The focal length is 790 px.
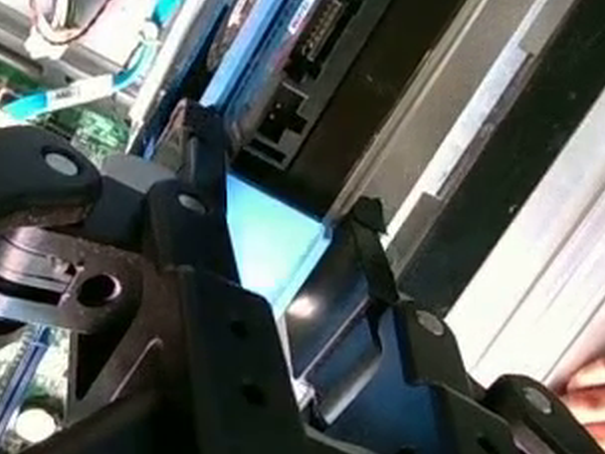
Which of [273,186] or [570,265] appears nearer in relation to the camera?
[273,186]

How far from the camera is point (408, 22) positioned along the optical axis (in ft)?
0.517

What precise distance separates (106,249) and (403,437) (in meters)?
0.047

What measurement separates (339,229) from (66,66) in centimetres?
24.4

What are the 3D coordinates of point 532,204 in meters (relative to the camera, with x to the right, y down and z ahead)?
(0.119, -0.012, 0.429)

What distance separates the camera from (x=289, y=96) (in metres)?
0.160

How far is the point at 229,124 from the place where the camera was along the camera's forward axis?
16.4 cm

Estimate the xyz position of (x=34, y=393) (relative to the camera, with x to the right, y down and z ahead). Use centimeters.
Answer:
(-14.2, 8.8, 40.1)

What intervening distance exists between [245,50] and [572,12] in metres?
0.097

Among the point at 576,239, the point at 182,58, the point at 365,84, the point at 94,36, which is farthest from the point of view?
the point at 576,239

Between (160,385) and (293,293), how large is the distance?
7.8 cm

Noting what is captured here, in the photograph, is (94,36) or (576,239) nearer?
(94,36)

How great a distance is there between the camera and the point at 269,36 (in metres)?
0.161

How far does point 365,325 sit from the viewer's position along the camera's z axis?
13.0cm

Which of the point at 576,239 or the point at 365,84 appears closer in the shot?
the point at 365,84

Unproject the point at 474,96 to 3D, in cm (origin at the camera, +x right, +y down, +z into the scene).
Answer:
(4.6, -3.5, 22.2)

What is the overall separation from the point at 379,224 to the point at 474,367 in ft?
1.053

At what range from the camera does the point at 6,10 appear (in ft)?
1.140

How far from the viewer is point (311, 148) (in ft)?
0.533

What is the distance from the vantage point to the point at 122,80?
0.303m

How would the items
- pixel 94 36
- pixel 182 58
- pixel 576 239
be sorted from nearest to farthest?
pixel 182 58 → pixel 94 36 → pixel 576 239

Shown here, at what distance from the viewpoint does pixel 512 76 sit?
0.726ft
